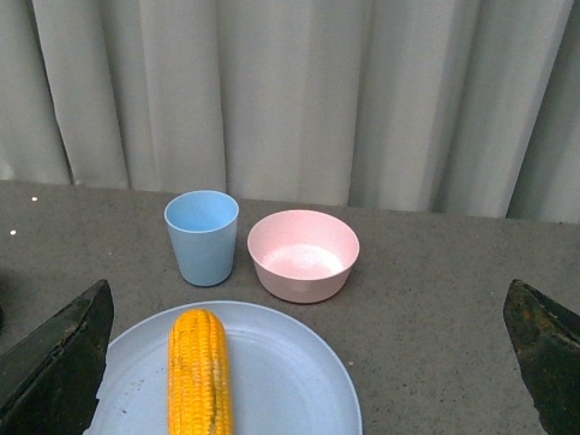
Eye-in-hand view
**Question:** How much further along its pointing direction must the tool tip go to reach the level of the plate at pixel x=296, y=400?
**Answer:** ~174 mm

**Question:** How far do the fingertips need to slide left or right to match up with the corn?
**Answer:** left 55 mm

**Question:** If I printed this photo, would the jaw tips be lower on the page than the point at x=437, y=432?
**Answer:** no

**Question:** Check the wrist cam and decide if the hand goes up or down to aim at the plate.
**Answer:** down

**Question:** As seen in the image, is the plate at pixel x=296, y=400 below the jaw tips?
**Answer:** yes

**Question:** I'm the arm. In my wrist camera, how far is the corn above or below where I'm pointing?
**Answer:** down 233 mm

